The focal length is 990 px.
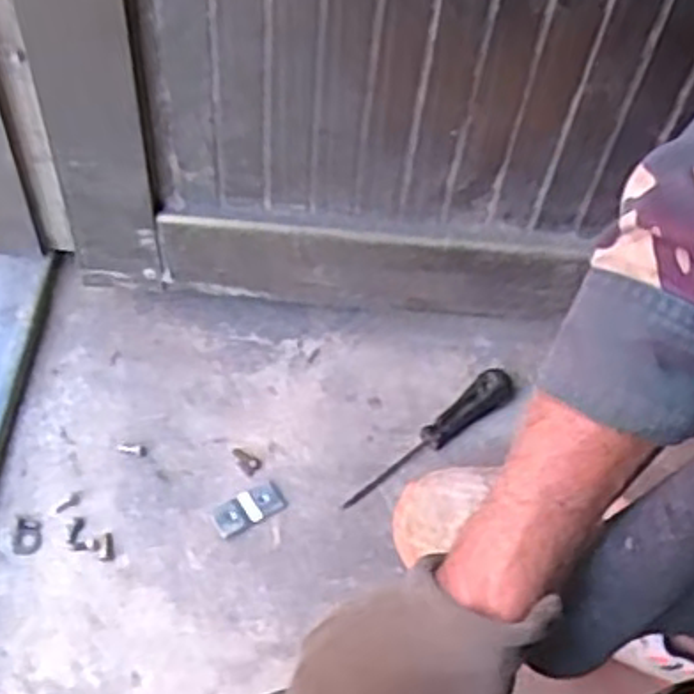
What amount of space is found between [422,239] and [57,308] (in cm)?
27.0

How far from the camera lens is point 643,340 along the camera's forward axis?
37.9cm

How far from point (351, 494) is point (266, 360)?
0.405 ft

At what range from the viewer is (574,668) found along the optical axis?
0.47 m

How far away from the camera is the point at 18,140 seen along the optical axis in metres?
0.66

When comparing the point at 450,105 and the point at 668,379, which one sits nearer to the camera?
the point at 668,379

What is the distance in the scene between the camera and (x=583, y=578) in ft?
1.40

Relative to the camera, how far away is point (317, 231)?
0.67m

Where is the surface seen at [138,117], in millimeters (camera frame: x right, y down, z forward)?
(-120, -130, 592)

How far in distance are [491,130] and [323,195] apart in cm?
11.3

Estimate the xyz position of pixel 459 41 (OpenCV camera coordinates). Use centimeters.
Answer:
(5.9, -15.8, 55.0)

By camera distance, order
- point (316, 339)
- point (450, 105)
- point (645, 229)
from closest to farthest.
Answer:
point (645, 229) < point (450, 105) < point (316, 339)

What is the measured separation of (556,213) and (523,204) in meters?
0.02

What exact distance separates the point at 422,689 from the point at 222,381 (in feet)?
1.22

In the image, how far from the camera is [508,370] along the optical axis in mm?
731

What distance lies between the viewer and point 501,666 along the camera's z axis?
0.38 meters

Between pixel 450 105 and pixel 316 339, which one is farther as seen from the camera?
pixel 316 339

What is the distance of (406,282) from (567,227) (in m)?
0.11

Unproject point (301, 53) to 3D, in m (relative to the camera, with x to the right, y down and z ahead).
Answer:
(-0.025, -0.154, 0.555)

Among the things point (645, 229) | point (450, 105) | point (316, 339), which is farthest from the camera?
point (316, 339)

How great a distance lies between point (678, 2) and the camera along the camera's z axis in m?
0.52

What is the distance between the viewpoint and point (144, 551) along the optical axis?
2.074ft
